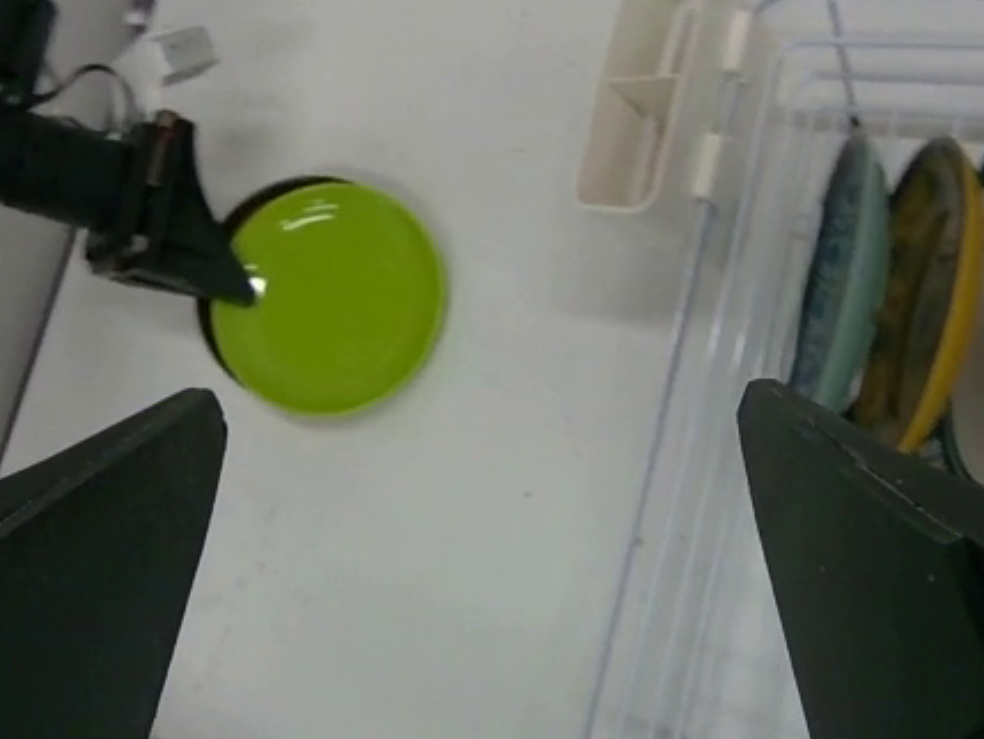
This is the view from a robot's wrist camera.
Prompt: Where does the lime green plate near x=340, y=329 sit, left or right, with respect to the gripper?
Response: left

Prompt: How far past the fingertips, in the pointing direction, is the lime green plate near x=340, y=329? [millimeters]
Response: 270

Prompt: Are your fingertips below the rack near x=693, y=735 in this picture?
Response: no

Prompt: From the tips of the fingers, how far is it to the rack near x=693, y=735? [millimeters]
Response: 371

